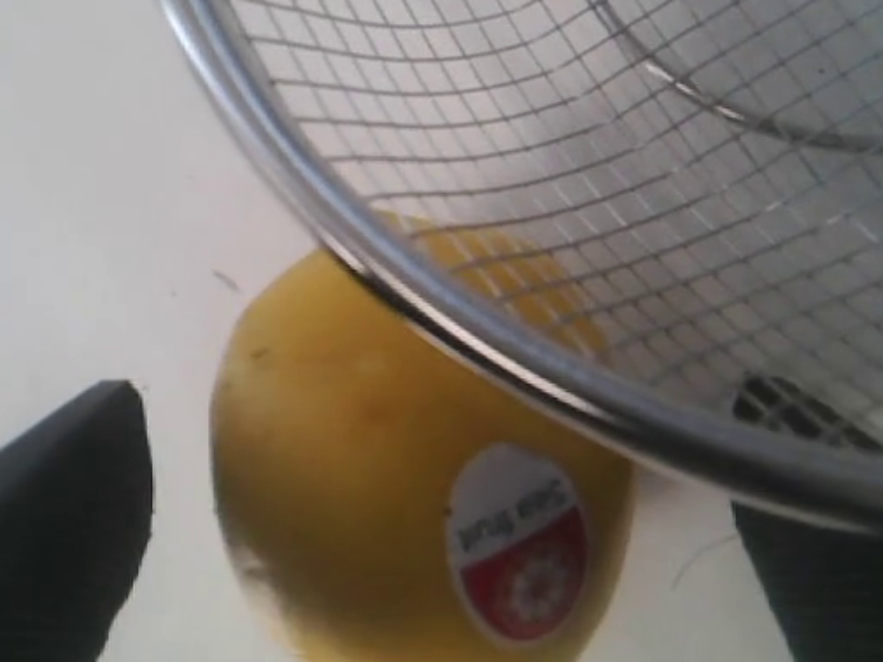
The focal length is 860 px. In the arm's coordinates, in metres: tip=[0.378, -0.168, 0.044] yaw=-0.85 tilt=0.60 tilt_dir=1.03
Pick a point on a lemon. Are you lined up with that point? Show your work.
Lemon: at (382, 514)
Spot straight below the gripper: (442, 440)
Gap right in the picture: about 0.000 m
Gap up in the picture: about -0.006 m
Picture right, in the arm's axes = (cos(yaw), sin(yaw)) = (cos(-0.85), sin(-0.85)) = (0.660, -0.751)
Picture up, in the arm's axes = (-sin(yaw), cos(yaw)) = (0.751, 0.660)
Move = gap right * picture right + gap up * picture up = 0.000 * (0.660, -0.751) + (-0.006) * (0.751, 0.660) = (-0.005, -0.004) m
Target = tip + move = (0.378, -0.168) + (-0.005, -0.004) = (0.373, -0.172) m
Distance to move = sqrt((-0.005)^2 + (-0.004)^2) = 0.006 m
Lined up (within 0.02 m)? 0.006 < 0.02, so yes
